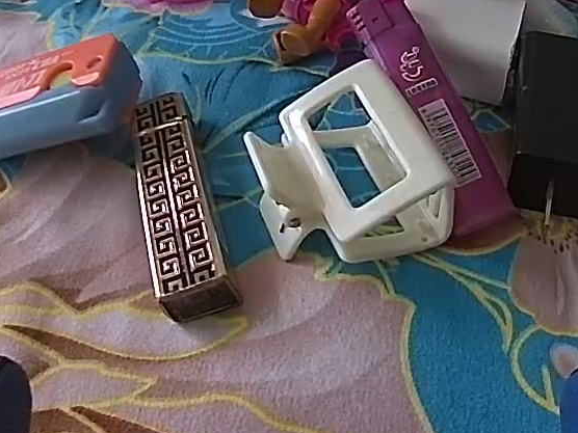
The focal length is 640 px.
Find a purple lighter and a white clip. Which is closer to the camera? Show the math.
Purple lighter: at (381, 21), depth ≈ 19.4 cm
White clip: at (306, 198), depth ≈ 16.6 cm
Depths: 16.6 < 19.4
Closer: white clip
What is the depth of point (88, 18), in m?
0.271
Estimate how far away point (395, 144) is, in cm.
16.5
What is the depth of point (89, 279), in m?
0.185
